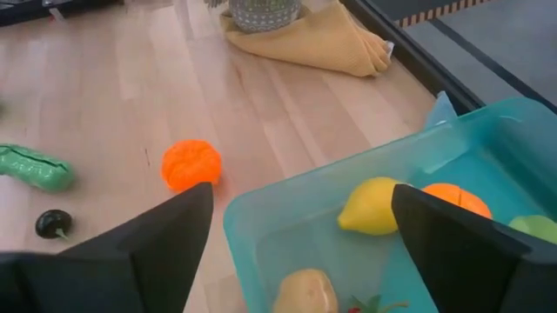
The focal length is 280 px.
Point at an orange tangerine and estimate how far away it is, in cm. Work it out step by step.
Position in the image: (191, 163)
Edge pixels: (160, 170), (221, 158)
Size in the image = sqrt((221 - 160)^2 + (170 - 158)^2) = 62 px
True size ≈ 5.3 cm
Distance = focal length * true size / size in the image = 280 * 5.3 / 62 = 23.9 cm
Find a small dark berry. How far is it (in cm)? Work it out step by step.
Position in the image: (54, 223)
Edge pixels: (53, 209), (53, 238)
Size in the image = 238 - 209 = 29 px
True size ≈ 2.4 cm
Distance = focal length * true size / size in the image = 280 * 2.4 / 29 = 23.2 cm
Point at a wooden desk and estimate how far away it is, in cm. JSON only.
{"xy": [114, 96], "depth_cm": 34.2}
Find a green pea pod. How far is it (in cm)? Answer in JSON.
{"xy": [35, 166], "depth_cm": 25.6}
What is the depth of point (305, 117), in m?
0.308
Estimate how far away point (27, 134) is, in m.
0.316
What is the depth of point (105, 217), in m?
0.256
